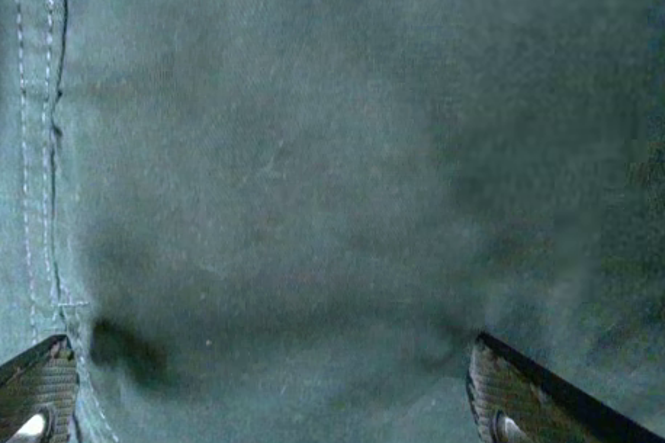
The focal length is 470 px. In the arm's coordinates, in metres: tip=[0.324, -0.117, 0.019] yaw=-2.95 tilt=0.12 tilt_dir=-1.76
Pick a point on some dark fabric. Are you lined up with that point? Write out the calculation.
Dark fabric: at (294, 153)
Spot straight below the gripper: (270, 327)
Offset right in the image ≈ 0.005 m
Offset up in the image ≈ 0.039 m
Image right, in the arm's axes = (cos(yaw), sin(yaw)) = (cos(-2.95), sin(-2.95)) = (-0.982, -0.190)
Image up, in the arm's axes = (-sin(yaw), cos(yaw)) = (0.190, -0.982)
Move = offset right × image right + offset up × image up = 0.005 × (-0.982, -0.190) + 0.039 × (0.190, -0.982) = (0.002, -0.039) m
Target = tip + move = (0.324, -0.117) + (0.002, -0.039) = (0.326, -0.156) m
Length of the move = √(0.002² + (-0.039)²) = 0.039 m
Lined up (within 0.02 m)? 0.039 ≥ 0.02, so no
